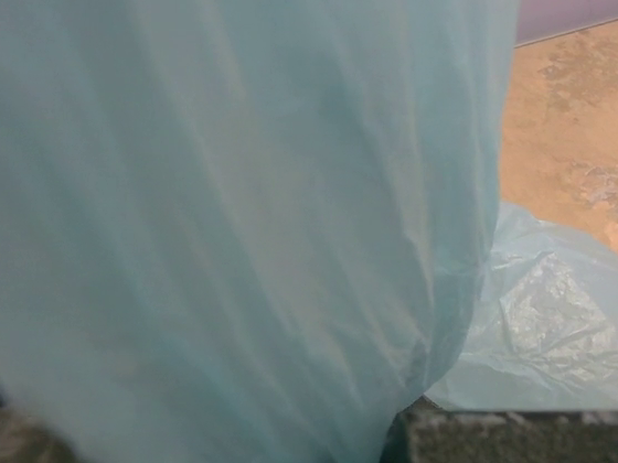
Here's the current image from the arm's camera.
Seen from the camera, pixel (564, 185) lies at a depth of 326 mm.
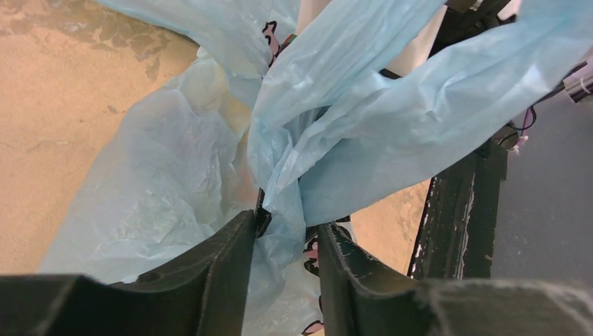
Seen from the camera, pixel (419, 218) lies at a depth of 392 mm.
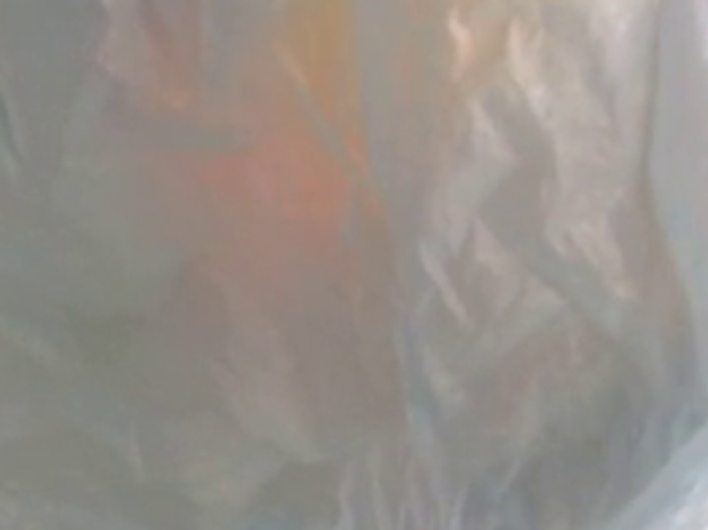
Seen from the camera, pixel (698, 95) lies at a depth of 91 mm.
